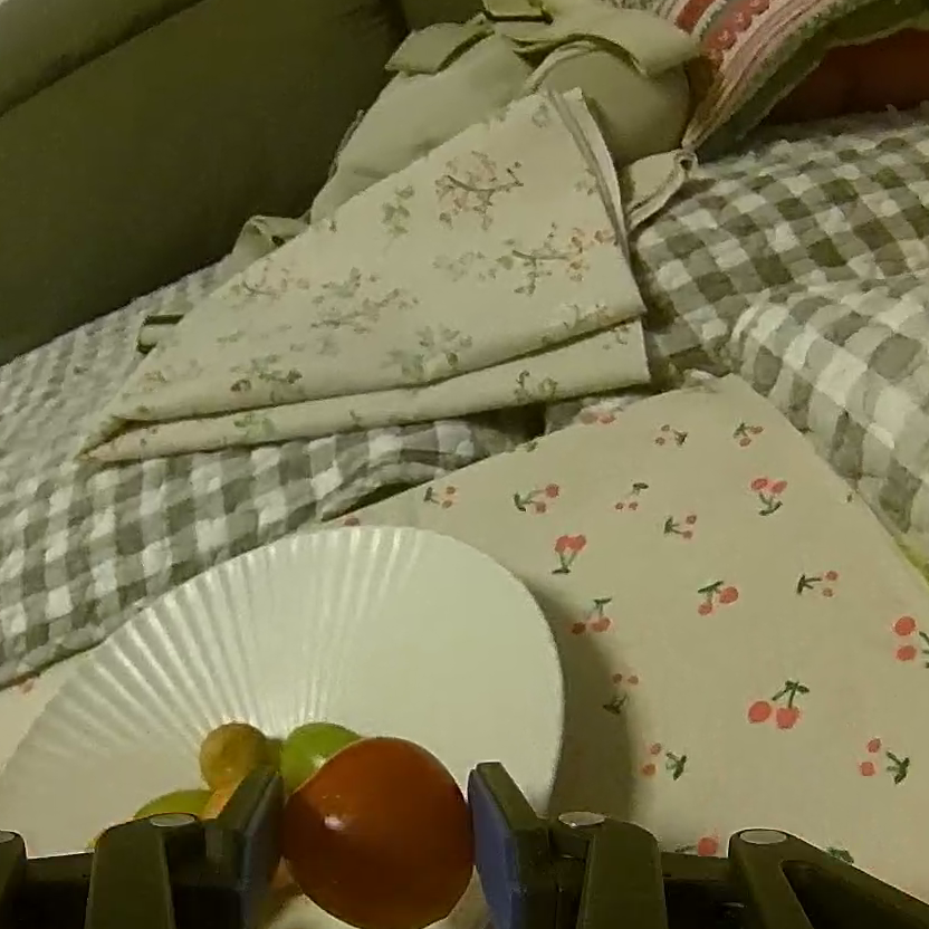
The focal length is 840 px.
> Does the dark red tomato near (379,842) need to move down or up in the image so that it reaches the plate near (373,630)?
Up
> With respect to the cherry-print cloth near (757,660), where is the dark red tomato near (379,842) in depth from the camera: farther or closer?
Closer
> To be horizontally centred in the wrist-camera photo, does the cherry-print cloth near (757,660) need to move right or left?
Left
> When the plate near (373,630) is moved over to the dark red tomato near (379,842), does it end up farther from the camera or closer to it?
Closer
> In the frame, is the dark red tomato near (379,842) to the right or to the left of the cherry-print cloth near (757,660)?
Left
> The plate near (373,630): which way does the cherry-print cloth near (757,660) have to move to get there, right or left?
Left
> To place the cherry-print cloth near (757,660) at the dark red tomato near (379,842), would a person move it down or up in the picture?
Down
